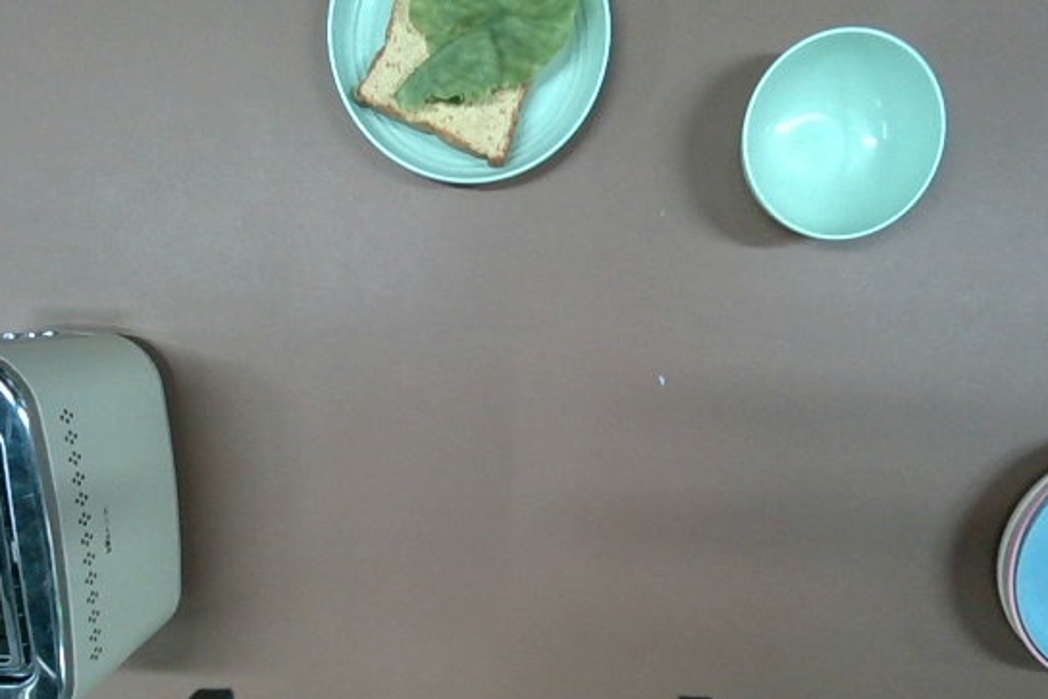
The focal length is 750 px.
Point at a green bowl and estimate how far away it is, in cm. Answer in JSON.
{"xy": [846, 118], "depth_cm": 53.5}
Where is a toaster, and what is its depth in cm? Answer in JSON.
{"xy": [31, 534], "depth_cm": 44.5}
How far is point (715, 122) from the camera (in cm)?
54.8
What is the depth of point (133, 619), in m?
0.544
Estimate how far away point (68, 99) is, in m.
0.557
